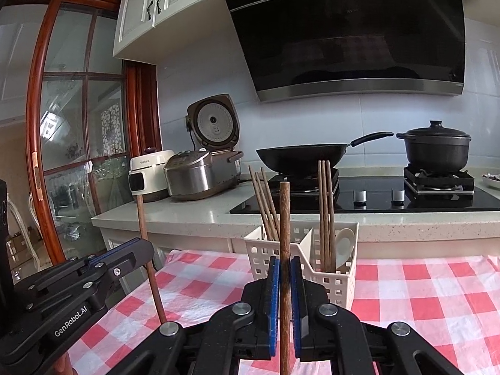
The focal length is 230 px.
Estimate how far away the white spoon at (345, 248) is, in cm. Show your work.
Actual size: about 5.4 cm
Edge pixels: (345, 228), (345, 263)
Apparent size = 263 - 228 = 35 px
Distance = focal length * actual size / apparent size = 230 * 5.4 / 35 = 35.5 cm
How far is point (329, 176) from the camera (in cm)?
35.4
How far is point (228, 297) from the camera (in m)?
0.42
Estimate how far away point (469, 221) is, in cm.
39.3
